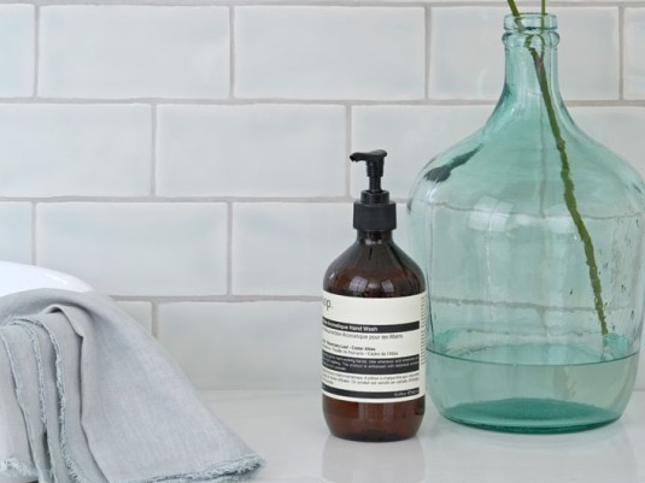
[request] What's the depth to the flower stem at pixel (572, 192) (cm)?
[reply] Roughly 131.1 centimeters
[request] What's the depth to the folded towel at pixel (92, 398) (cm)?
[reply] Roughly 122.0 centimeters
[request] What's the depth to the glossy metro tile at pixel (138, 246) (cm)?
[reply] Roughly 147.3 centimeters
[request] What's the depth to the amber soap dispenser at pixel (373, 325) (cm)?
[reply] Roughly 125.4 centimeters
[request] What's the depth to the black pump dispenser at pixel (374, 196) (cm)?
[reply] Roughly 127.3 centimeters
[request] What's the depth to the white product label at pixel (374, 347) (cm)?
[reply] Roughly 125.3 centimeters
